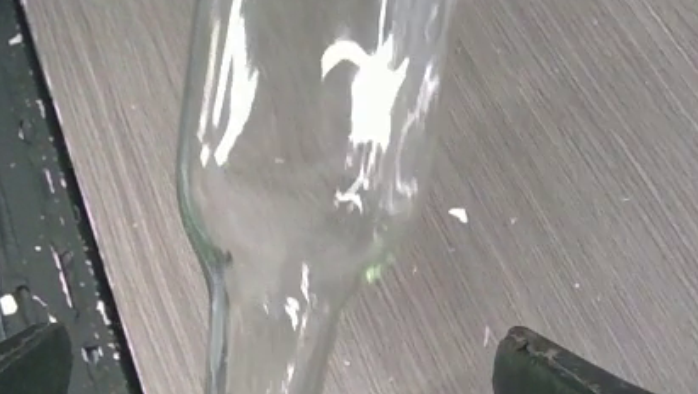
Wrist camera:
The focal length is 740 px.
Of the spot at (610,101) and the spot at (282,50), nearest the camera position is the spot at (282,50).
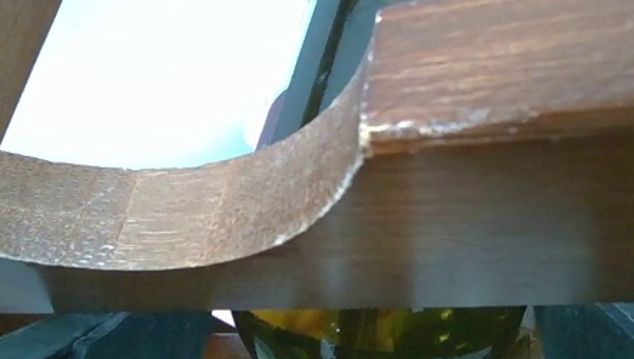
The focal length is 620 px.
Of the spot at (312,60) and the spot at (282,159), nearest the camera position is the spot at (282,159).
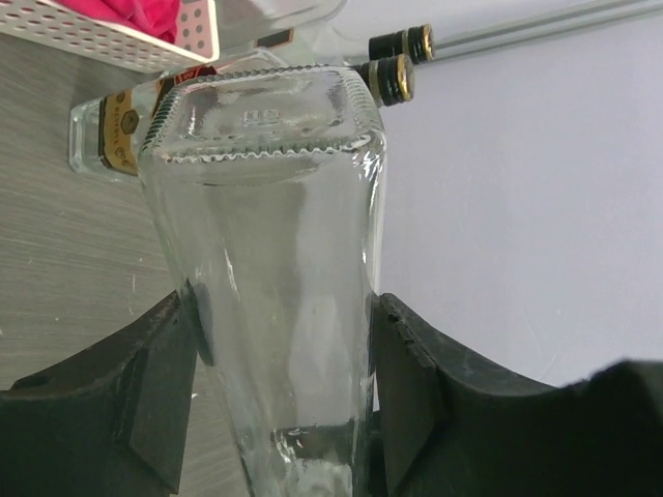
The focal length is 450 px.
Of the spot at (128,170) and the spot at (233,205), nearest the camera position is the spot at (233,205).
